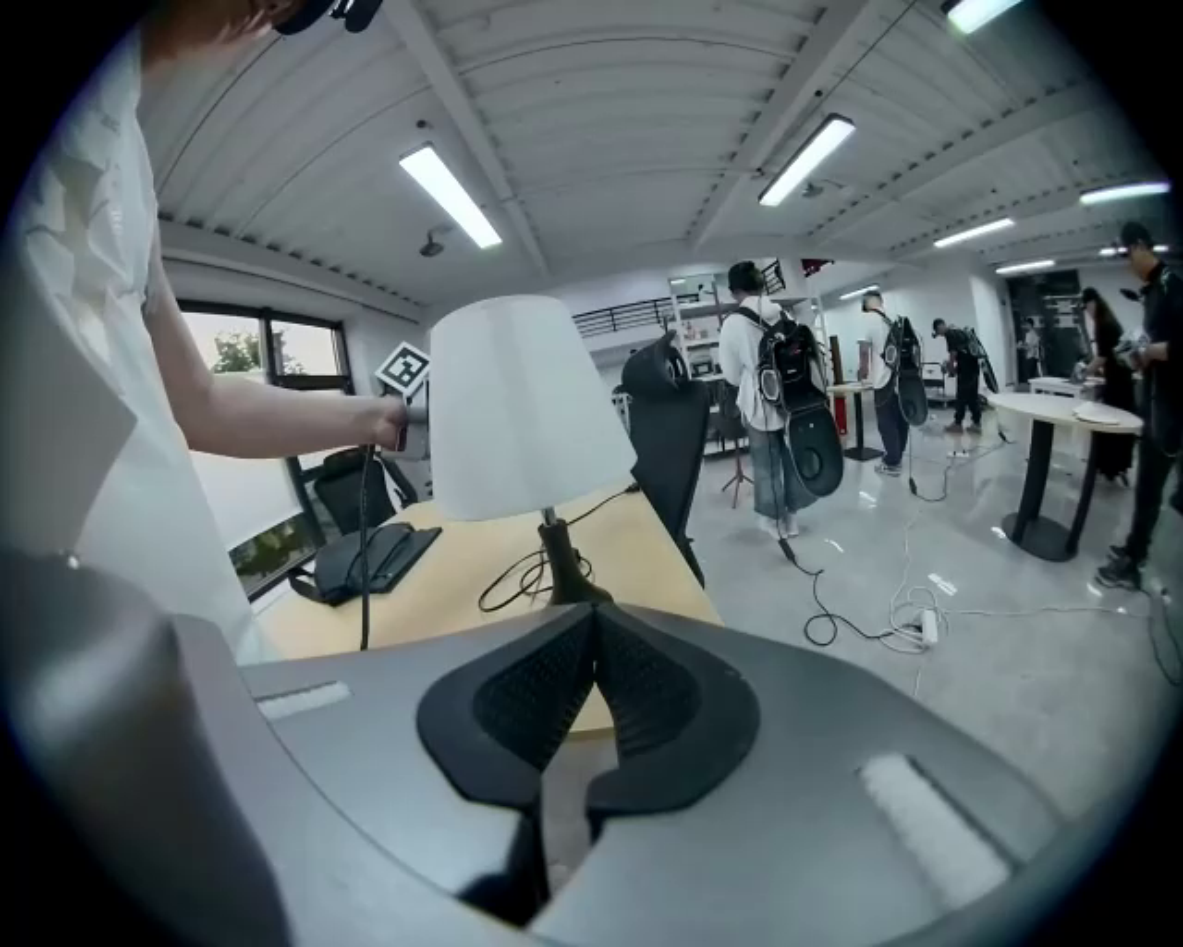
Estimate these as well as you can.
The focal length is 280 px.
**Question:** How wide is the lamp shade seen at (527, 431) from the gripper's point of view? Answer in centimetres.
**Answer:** 14.8 centimetres

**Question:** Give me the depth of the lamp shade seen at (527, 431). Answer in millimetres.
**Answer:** 195 millimetres

